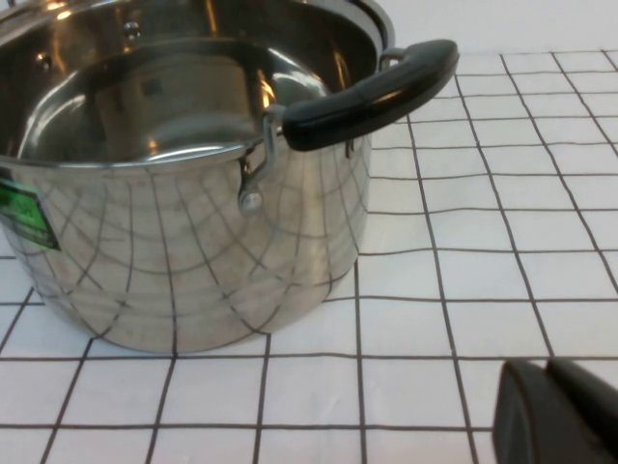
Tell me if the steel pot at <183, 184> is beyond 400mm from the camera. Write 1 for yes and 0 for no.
0

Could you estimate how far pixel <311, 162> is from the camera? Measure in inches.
10

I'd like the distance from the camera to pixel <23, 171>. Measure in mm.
233

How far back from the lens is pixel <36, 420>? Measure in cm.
29

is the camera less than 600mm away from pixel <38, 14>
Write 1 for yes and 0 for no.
1

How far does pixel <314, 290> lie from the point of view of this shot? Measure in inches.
13

